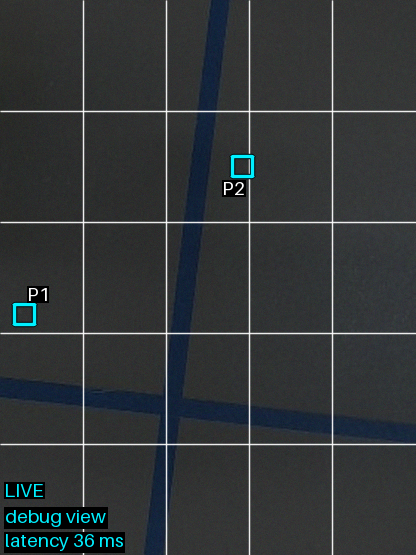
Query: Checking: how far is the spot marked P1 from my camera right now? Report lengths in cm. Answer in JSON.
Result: {"result_cm": 34.6}
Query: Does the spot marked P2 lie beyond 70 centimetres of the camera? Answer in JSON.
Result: {"result": false}
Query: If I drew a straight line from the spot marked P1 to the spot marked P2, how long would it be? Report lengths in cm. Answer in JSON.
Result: {"result_cm": 13.9}
